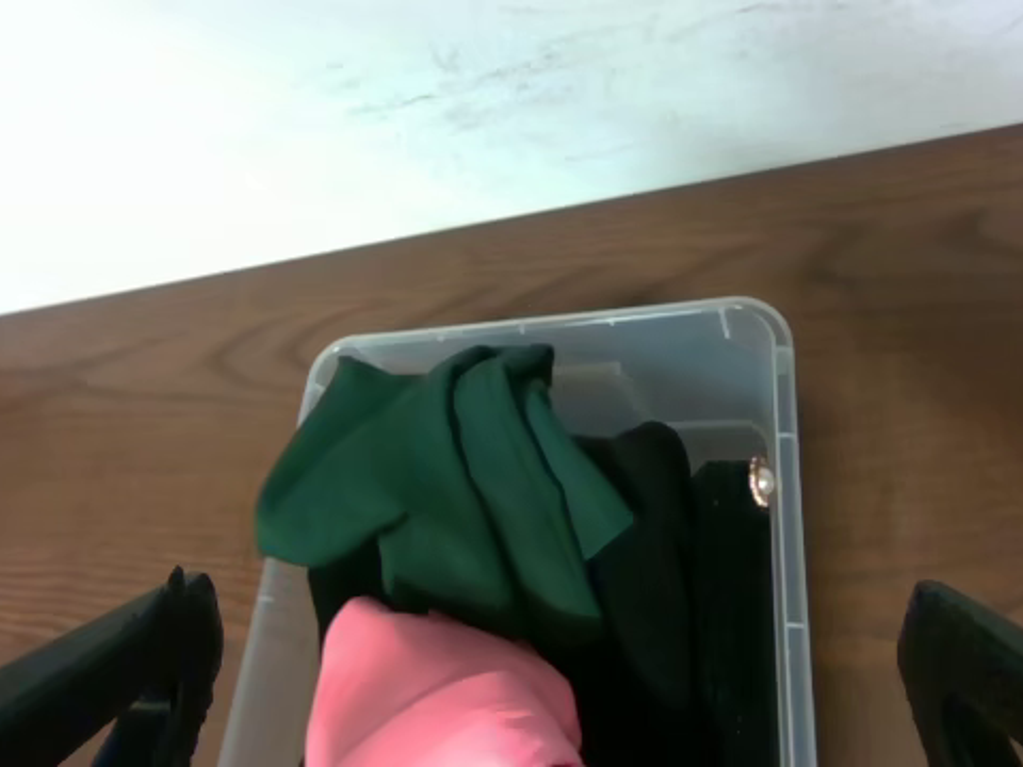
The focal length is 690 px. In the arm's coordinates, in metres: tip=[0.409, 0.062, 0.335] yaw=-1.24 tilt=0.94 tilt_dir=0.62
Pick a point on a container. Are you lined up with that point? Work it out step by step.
Container: pixel (680, 363)
Where the gripper would land, going straight down: (757, 693)
Error right in the picture ≈ -0.028 m
Error up in the picture ≈ 0.178 m
Picture right, in the arm's axes = (cos(yaw), sin(yaw)) = (cos(-1.24), sin(-1.24)) = (0.325, -0.946)
Picture up, in the arm's axes = (-sin(yaw), cos(yaw)) = (0.946, 0.325)
Move = error right × picture right + error up × picture up = -0.028 × (0.325, -0.946) + 0.178 × (0.946, 0.325) = (0.159, 0.084) m
Goal = tip + move = (0.409, 0.062) + (0.159, 0.084) = (0.568, 0.146) m
Length of the move = √(0.159² + 0.084²) = 0.180 m
Lined up (within 0.02 m)? 0.180 ≥ 0.02, so no
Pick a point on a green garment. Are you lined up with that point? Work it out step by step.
Green garment: pixel (433, 465)
Where the gripper would land, going straight down: (757, 693)
Error right in the picture ≈ -0.129 m
Error up in the picture ≈ 0.095 m
Picture right, in the arm's axes = (cos(yaw), sin(yaw)) = (cos(-1.24), sin(-1.24)) = (0.325, -0.946)
Picture up, in the arm's axes = (-sin(yaw), cos(yaw)) = (0.946, 0.325)
Move = error right × picture right + error up × picture up = -0.129 × (0.325, -0.946) + 0.095 × (0.946, 0.325) = (0.048, 0.153) m
Goal = tip + move = (0.409, 0.062) + (0.048, 0.153) = (0.457, 0.215) m
Length of the move = √(0.048² + 0.153²) = 0.160 m
Lined up (within 0.02 m)? 0.160 ≥ 0.02, so no
